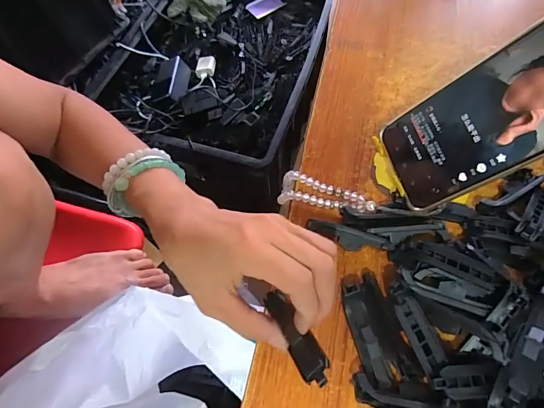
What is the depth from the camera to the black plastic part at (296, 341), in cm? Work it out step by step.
Edge pixels: (269, 290), (323, 386)
True span parallel to the image plane ~ 7.0 cm
Apparent span = sqrt((323 - 269)**2 + (386 - 290)**2) = 110 px
Focal length ~ 350 px
Depth = focal length * true span / apparent span = 350 * 7.0 / 110 = 22.3 cm
